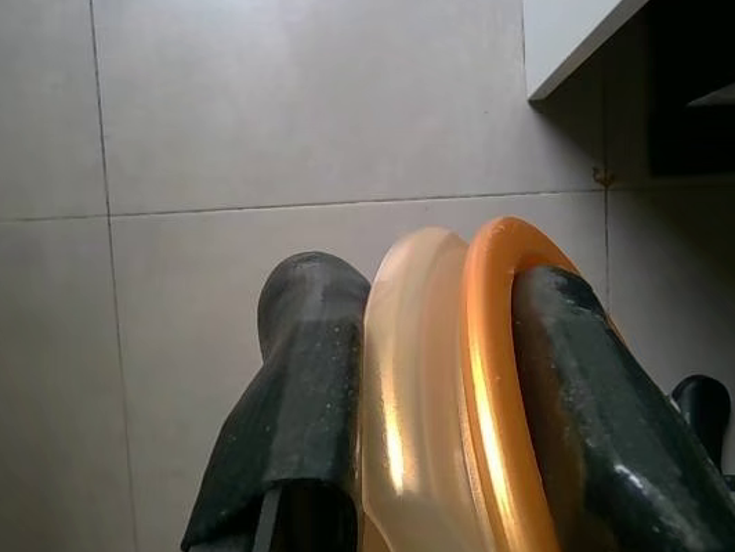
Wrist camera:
Input: Need depth of the spot at (217, 162) from the camera. In metres, please. No need to be exact.
Output: About 0.66 m.
Input: i need the depth for the spot at (184, 104)
In metres, please. No need to be exact.
Output: Its depth is about 0.66 m.
Input: Check: the spot at (167, 386) nearer than 0.5 m to camera? Write 1 for yes and 0 for no.
Output: 0
Input: Range to the spot at (488, 249) in metres? No need to be exact.
Output: Around 0.09 m.
Input: Estimate depth: the spot at (134, 461). In metres, please. No need to be exact.
Output: Looks like 0.71 m.
